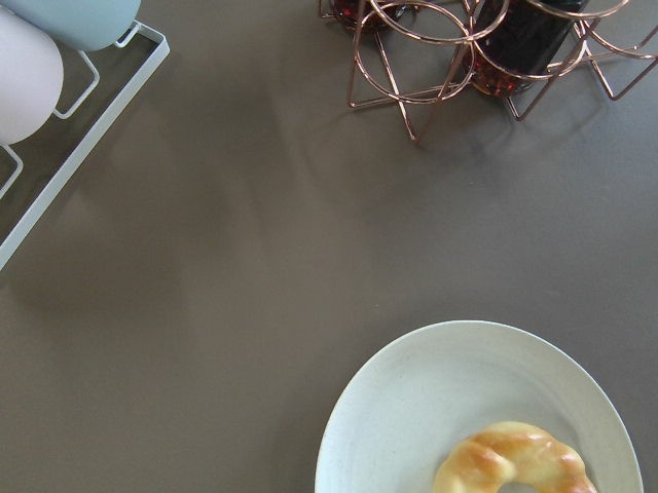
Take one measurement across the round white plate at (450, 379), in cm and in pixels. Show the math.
Physical span ≈ 17.5 cm
Opposite edges: (335, 407), (613, 407)
Apparent span = 613 - 335 = 278 px
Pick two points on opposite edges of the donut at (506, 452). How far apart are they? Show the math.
Physical span ≈ 7.9 cm
Opposite edges: (448, 457), (579, 457)
Apparent span = 579 - 448 = 131 px
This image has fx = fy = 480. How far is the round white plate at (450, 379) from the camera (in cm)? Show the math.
Distance from the camera = focal length × physical span / apparent span = 480 × 17.5 / 278 = 30.2 cm
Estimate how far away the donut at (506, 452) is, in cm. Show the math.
Distance from the camera = focal length × physical span / apparent span = 480 × 7.9 / 131 = 28.9 cm
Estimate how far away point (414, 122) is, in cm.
38.6
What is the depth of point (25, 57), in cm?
25.9
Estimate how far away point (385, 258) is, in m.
0.35
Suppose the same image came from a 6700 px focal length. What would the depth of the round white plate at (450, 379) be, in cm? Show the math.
Distance from the camera = focal length × physical span / apparent span = 6700 × 17.5 / 278 = 421.8 cm
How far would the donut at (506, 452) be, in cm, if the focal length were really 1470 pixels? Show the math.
Distance from the camera = focal length × physical span / apparent span = 1470 × 7.9 / 131 = 88.6 cm
